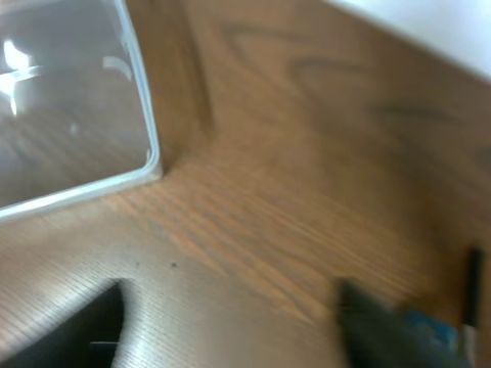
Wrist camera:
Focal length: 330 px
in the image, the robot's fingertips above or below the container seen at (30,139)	below
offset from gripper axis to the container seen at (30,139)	22 centimetres to the left, then 4 centimetres down
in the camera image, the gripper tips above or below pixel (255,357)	above
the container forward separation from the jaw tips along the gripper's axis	28 centimetres
